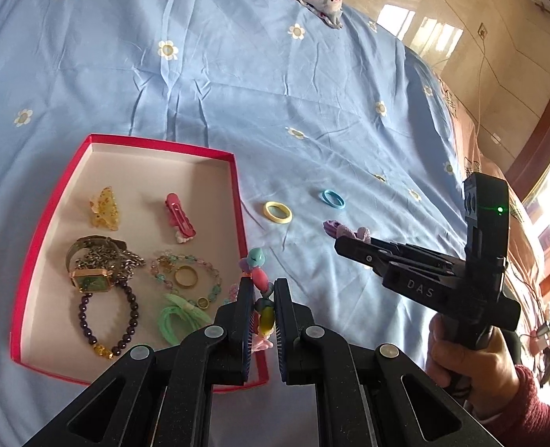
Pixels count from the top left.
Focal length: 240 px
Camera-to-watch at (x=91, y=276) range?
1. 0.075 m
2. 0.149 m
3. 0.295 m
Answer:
2
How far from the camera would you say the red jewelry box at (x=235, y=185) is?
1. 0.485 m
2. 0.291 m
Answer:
2
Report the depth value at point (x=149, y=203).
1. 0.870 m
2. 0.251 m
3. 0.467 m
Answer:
2
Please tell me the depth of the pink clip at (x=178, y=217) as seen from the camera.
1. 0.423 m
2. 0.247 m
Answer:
2
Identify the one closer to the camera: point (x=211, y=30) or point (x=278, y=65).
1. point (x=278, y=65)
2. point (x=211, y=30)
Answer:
2
